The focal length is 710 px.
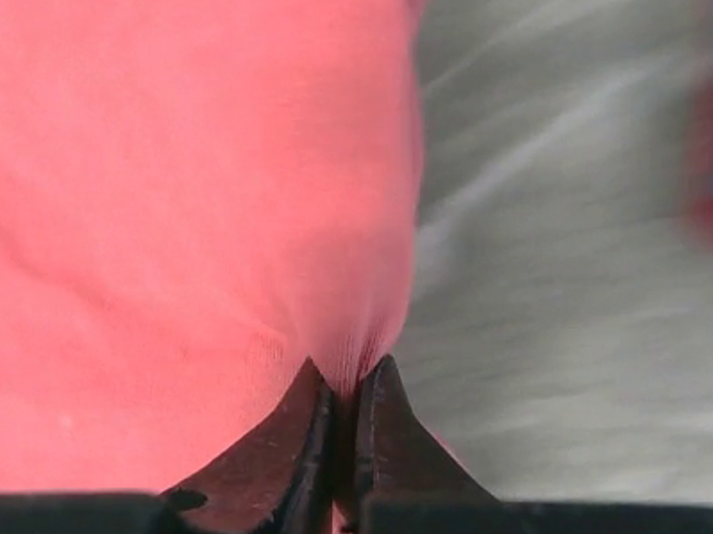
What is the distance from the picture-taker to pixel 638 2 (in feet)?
0.604

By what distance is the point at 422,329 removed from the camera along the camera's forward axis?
201 millimetres

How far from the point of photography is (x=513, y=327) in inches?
8.01

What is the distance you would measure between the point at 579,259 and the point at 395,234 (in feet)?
0.181

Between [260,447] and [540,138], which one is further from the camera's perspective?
[540,138]

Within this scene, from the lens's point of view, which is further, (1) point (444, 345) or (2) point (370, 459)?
(1) point (444, 345)

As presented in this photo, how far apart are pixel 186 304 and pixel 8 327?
5.0cm

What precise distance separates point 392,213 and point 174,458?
93 mm

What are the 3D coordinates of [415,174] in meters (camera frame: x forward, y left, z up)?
(0.190, -0.016, 0.025)

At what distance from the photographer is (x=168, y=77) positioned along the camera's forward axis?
0.178 meters

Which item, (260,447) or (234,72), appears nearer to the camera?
(260,447)

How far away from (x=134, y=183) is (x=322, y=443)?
110 mm

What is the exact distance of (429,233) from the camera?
0.195m

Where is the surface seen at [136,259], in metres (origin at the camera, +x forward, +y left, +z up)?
(0.186, 0.057, 0.002)

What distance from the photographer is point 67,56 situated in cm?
17.6

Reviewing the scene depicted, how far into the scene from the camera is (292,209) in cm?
18.4

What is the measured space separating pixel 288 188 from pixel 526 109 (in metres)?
0.067

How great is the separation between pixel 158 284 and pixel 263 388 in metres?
0.040

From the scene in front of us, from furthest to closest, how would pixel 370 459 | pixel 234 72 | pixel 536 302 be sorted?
pixel 536 302 > pixel 234 72 > pixel 370 459

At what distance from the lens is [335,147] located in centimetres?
18.2

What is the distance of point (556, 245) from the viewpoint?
19.8 centimetres

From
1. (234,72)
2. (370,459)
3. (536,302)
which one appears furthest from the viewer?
(536,302)

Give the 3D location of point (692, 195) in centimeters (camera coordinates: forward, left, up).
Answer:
(19.8, -9.6, 2.0)
